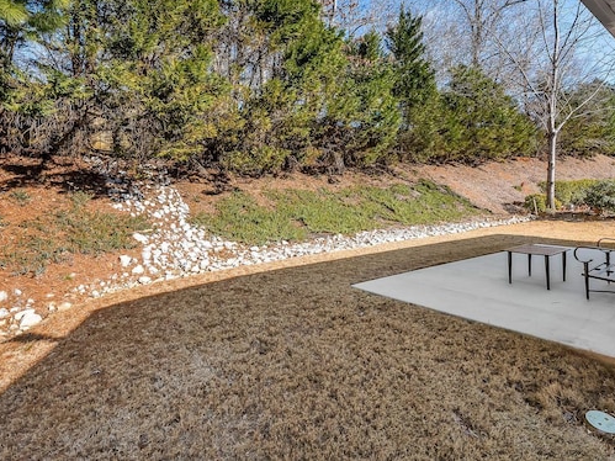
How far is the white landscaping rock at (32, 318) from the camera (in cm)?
400.8
